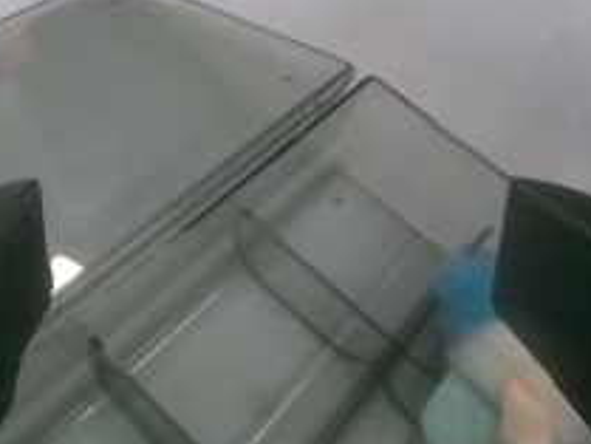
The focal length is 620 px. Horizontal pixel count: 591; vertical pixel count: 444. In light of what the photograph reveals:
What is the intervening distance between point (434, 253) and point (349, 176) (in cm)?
4.1

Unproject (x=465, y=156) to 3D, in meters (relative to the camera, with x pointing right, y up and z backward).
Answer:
(0.053, 0.021, -0.202)

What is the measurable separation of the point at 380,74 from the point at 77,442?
195 mm

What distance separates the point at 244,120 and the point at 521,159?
4.77 inches

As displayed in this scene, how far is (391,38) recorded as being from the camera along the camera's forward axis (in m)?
0.294

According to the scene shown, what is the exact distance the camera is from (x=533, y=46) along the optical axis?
0.324 meters

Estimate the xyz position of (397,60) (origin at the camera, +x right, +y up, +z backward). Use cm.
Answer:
(4.6, 7.4, -28.5)

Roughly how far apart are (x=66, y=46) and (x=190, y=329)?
12.5 centimetres

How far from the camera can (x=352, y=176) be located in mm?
237

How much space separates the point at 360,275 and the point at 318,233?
0.020 metres

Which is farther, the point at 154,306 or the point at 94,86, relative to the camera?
the point at 94,86

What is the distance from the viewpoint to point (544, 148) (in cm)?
28.2

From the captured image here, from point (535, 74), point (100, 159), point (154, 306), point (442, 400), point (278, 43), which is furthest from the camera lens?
point (535, 74)

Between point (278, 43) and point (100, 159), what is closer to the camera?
point (100, 159)

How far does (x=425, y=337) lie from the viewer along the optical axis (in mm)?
195

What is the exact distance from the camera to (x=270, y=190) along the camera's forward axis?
222 millimetres

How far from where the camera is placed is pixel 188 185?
0.699 ft

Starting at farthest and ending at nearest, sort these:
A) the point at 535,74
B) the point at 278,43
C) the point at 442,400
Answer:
1. the point at 535,74
2. the point at 278,43
3. the point at 442,400

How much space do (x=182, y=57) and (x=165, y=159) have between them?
5.3 cm

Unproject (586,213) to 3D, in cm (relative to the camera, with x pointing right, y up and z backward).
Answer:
(3.8, 0.1, -8.6)

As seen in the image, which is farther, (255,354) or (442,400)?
(255,354)

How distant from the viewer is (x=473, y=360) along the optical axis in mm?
167

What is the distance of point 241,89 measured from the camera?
0.806ft
